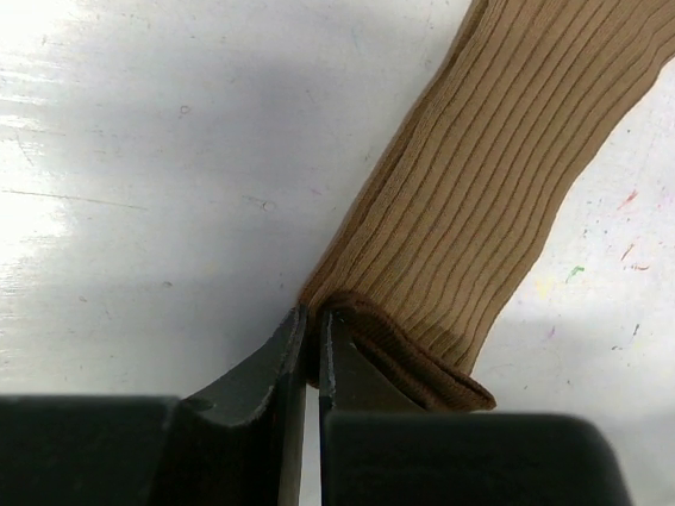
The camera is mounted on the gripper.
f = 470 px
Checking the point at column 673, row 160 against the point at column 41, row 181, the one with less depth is the point at column 41, row 181.
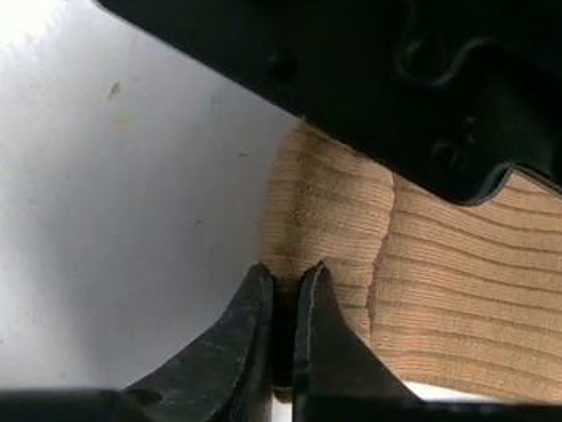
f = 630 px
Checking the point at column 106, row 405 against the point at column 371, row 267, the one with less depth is the point at column 106, row 405.
